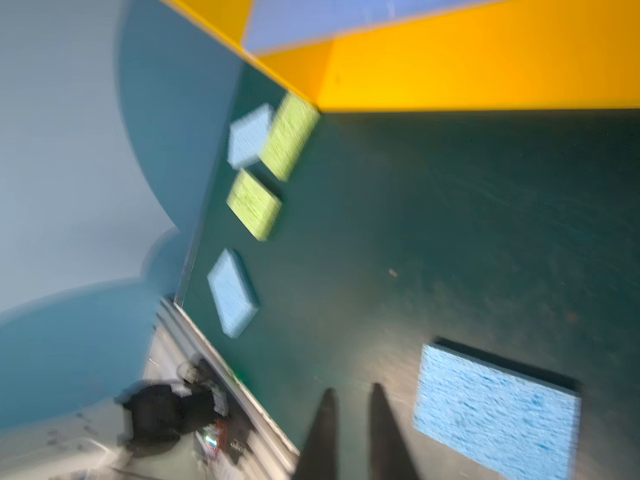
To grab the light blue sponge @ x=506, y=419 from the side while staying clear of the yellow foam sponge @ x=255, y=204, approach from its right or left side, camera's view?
right
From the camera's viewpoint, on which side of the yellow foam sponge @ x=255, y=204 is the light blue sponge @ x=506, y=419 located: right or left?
right
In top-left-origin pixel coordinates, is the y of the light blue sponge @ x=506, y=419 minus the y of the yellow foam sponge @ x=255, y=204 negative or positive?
positive
